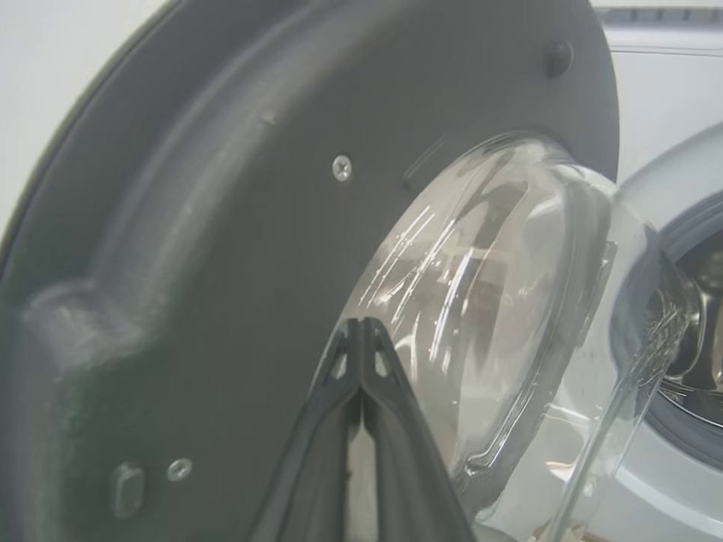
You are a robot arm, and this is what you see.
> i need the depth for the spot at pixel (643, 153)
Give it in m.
around 0.339 metres
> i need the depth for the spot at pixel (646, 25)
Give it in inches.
around 12.3 inches
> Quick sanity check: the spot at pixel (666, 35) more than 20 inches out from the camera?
no
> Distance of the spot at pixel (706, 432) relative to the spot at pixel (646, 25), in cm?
around 42.4 centimetres
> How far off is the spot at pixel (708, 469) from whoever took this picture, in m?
around 0.393 metres
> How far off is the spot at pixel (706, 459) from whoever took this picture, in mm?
around 392 millimetres
